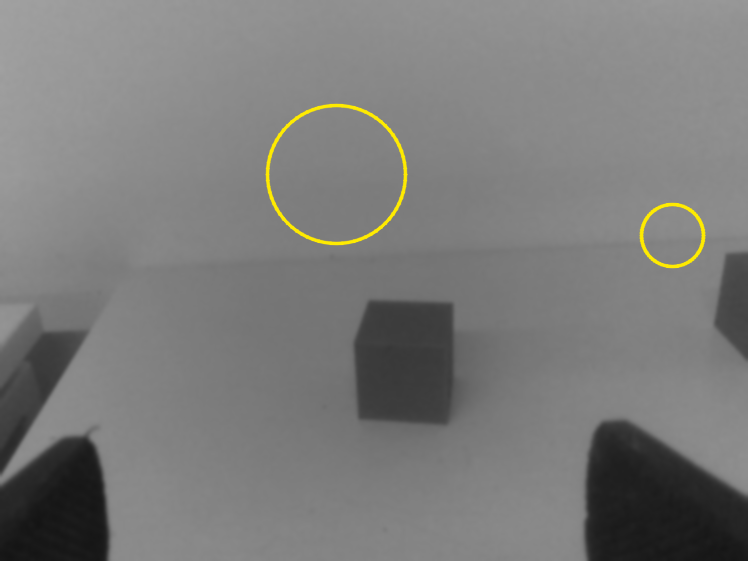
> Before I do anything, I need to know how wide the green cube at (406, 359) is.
approximately 0.052 metres
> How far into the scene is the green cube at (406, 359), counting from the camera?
approximately 0.429 metres
